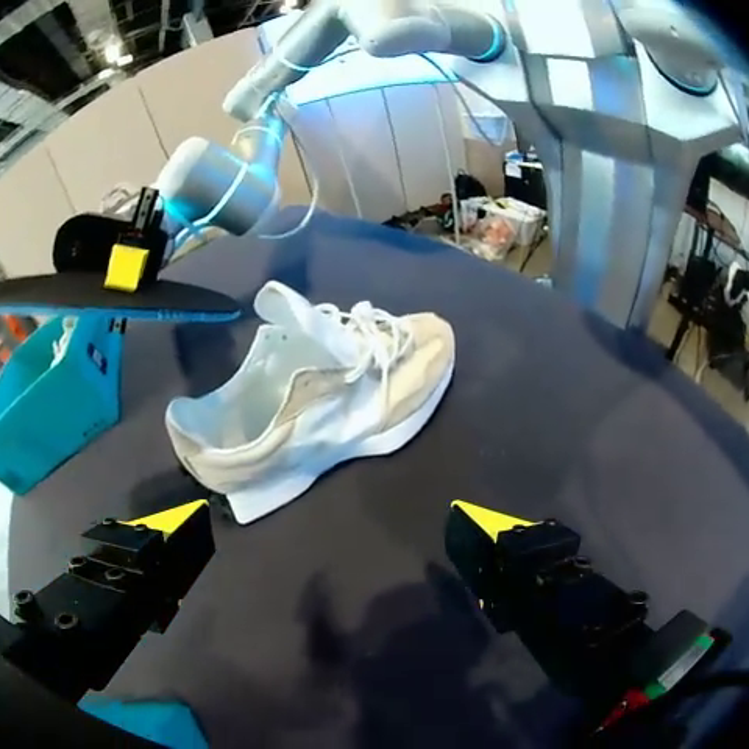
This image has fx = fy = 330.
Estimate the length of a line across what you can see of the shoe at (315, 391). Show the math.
Real size ~ 21.5 cm
Endpoints: (229, 499), (380, 310)
Size in the image = sqrt((380 - 229)**2 + (499 - 310)**2) = 242 px
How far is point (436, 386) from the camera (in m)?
0.295
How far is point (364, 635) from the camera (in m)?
0.190
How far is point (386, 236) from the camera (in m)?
0.640
